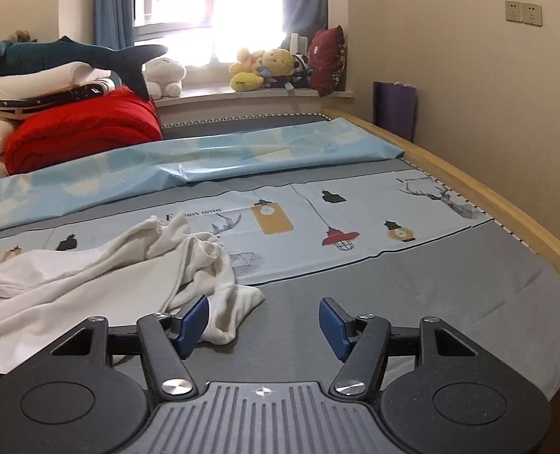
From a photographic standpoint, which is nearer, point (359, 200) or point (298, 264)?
point (298, 264)

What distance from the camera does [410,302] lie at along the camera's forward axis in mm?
400

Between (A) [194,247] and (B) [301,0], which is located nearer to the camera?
(A) [194,247]

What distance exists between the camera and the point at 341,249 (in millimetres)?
512

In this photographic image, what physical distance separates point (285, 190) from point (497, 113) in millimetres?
918

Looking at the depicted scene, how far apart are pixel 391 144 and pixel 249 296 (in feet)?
2.638

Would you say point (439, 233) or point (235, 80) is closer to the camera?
point (439, 233)

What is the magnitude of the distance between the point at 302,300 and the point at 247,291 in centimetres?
7.9

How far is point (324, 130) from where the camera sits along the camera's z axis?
1045mm

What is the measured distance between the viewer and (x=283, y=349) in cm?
33.7

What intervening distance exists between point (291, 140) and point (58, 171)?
2.575 ft

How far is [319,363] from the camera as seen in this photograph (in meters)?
0.318

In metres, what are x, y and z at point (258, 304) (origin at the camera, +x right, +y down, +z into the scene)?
(-0.029, 0.109, 0.402)

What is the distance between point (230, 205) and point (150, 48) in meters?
0.688

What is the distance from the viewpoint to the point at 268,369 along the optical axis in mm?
311

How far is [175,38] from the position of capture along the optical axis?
5.851 feet

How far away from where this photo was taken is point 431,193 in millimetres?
706

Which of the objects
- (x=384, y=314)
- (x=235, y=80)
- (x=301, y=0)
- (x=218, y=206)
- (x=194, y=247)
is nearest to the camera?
(x=384, y=314)

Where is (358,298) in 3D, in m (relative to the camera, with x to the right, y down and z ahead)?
(0.116, 0.104, 0.412)

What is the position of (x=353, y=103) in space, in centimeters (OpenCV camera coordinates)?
(40.6, -67.5, 148.0)

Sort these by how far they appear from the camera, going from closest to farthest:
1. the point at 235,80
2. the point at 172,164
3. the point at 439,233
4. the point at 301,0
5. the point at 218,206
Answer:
1. the point at 439,233
2. the point at 218,206
3. the point at 172,164
4. the point at 235,80
5. the point at 301,0

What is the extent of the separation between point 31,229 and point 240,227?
1.832ft

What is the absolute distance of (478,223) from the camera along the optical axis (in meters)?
0.586
